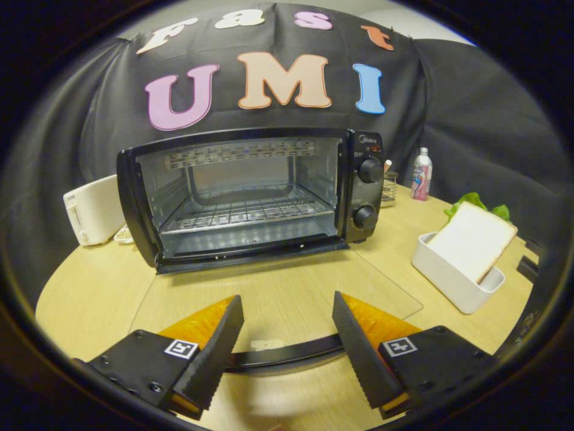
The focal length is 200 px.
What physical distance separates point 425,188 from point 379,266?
46.0 centimetres

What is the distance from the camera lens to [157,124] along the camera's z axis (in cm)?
51.9

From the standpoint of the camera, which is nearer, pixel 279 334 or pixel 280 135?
pixel 279 334

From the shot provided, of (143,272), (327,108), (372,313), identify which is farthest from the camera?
(327,108)

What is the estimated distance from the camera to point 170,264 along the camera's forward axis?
21.7 centimetres

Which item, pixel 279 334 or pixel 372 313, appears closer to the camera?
pixel 372 313

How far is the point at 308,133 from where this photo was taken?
8.38 inches

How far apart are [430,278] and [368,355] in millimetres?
194

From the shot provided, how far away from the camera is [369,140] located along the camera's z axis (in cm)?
22.5

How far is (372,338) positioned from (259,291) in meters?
0.156

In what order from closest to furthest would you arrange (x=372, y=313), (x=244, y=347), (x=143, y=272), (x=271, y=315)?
1. (x=372, y=313)
2. (x=244, y=347)
3. (x=271, y=315)
4. (x=143, y=272)

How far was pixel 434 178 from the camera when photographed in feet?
2.795

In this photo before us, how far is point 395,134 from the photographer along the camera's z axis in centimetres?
74.7

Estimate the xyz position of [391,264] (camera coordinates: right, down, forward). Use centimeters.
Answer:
(14.8, 7.9, 24.1)

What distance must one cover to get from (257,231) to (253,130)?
0.165 m

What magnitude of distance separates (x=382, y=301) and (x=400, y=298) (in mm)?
23

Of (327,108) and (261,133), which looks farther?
(327,108)

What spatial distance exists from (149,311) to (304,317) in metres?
0.180

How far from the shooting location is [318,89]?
1.975 ft

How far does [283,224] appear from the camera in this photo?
0.309m

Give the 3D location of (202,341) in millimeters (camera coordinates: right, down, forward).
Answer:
(-44, 73, 73)

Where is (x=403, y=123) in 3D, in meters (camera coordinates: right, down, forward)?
(0.561, -0.528, 0.732)

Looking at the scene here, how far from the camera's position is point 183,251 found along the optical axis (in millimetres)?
242
